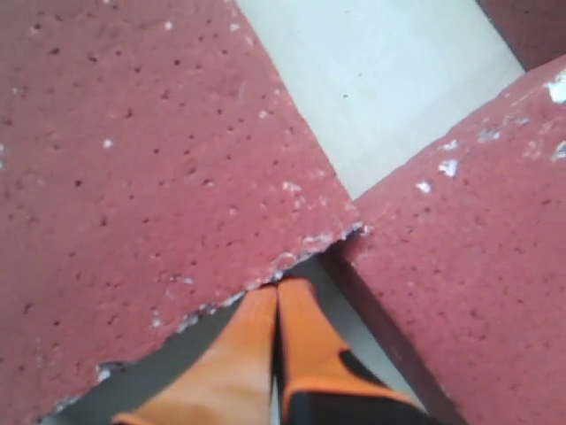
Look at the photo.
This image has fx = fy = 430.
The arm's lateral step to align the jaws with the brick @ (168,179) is 31 mm left.
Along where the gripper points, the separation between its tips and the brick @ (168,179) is 13 mm.
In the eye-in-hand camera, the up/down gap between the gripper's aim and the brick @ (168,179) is 33 mm up.
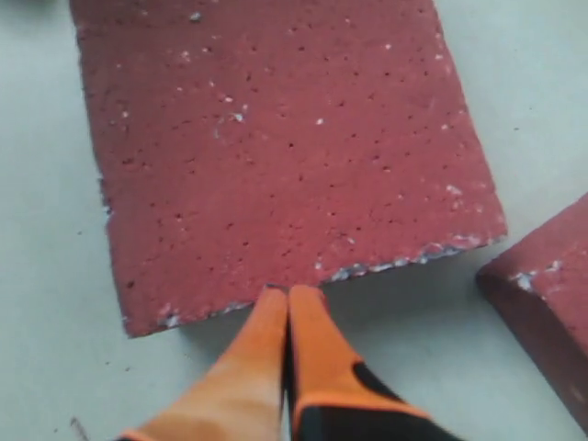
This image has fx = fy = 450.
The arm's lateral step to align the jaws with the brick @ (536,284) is 71 mm right.
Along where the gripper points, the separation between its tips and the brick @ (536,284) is 14 mm.
